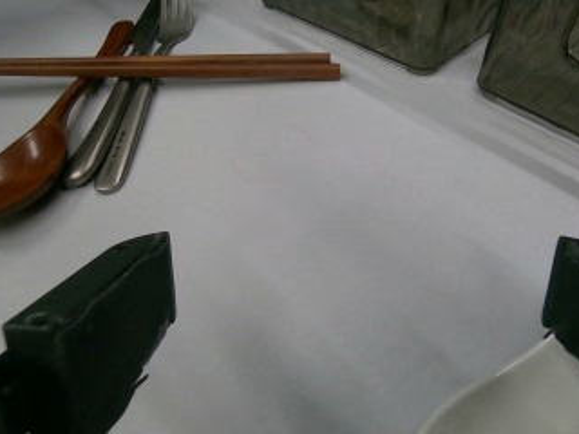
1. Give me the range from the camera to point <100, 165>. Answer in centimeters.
19.3 cm
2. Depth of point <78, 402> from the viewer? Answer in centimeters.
5.8 cm
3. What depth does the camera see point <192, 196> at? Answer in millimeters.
177 mm
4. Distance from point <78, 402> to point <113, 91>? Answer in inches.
7.9 in
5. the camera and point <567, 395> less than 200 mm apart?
Yes
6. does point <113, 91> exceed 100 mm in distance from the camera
Yes
